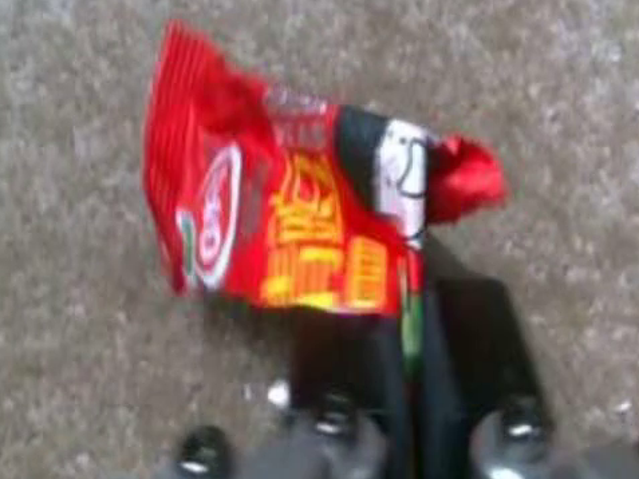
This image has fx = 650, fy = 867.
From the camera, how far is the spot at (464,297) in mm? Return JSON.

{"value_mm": 107}

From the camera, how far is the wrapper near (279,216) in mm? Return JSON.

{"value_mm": 111}

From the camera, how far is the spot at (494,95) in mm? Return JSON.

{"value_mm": 148}

